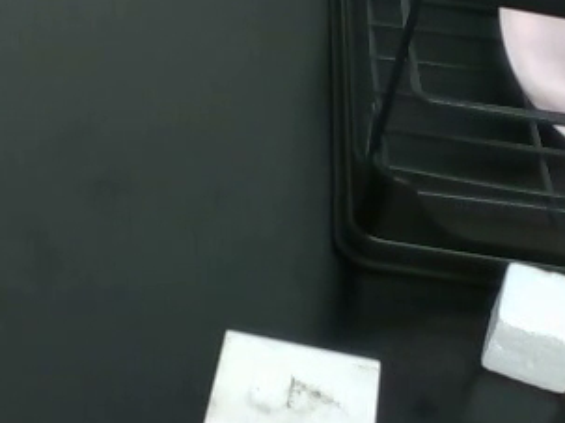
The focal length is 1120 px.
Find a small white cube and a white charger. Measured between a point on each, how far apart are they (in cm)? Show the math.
Small white cube: at (536, 341), depth ≈ 41.4 cm
White charger: at (291, 412), depth ≈ 36.0 cm
Difference in the image plane ≈ 8.8 cm
Depth difference = 41.4 − 36.0 = 5.4 cm
Straight-line distance = √(difference in the image plane² + depth difference²) = √(8.8² + 5.4²) = 10.3 cm
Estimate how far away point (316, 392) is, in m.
0.369
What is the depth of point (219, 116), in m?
0.519
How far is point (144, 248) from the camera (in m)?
0.440
